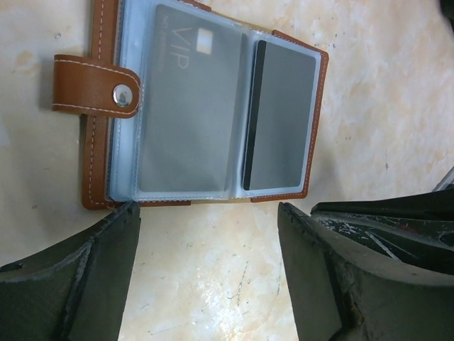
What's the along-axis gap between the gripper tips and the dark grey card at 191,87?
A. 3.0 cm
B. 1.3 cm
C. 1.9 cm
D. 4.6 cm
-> D
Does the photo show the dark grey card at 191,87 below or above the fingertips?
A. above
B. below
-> A
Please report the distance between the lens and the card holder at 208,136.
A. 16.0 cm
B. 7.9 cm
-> A
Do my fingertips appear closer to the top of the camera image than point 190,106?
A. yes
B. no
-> B
